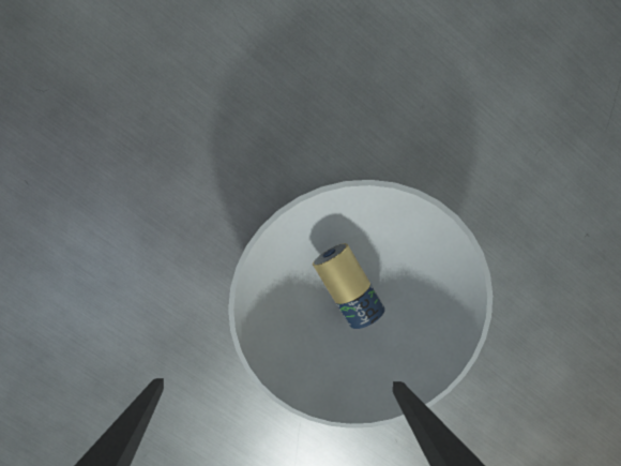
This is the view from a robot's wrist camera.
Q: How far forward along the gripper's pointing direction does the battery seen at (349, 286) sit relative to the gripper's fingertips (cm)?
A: 9.1 cm
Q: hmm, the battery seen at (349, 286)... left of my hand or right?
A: Right
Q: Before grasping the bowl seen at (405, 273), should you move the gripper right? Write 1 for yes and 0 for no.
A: 1
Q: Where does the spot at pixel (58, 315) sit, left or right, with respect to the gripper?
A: Left
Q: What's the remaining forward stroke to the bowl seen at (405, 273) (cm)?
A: 11.5 cm
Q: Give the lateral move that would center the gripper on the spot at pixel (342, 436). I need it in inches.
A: 2.0 in right
